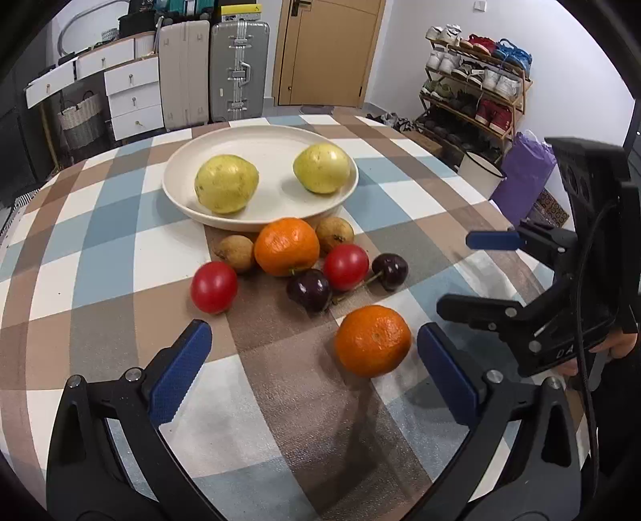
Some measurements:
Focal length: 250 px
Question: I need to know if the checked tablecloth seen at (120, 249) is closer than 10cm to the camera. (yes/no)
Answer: no

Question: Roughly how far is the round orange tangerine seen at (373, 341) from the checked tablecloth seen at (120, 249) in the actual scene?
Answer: 20.6cm

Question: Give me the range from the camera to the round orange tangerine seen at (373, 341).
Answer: 11.4cm

